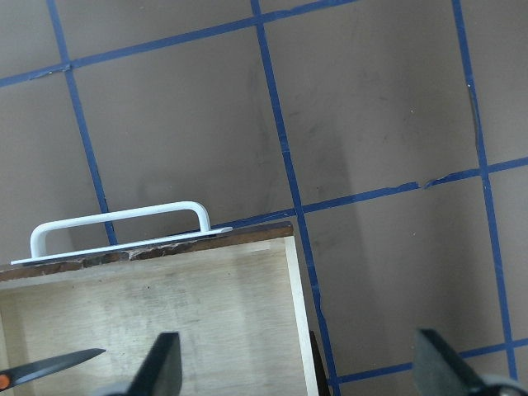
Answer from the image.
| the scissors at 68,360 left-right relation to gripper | Left. |
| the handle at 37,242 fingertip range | 282 mm. |
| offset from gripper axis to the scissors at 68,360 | Left: 167 mm / down: 82 mm. |
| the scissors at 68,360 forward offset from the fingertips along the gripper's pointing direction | 133 mm. |
